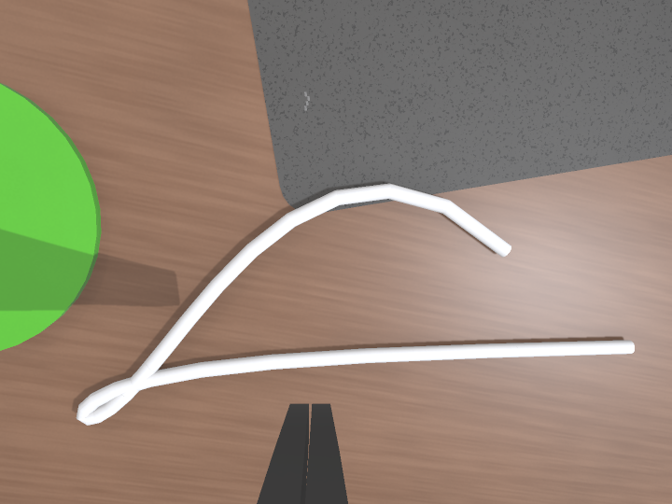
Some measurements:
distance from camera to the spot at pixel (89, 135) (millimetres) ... 152
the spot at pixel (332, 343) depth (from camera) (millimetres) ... 174
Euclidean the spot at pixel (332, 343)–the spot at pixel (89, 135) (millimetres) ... 105
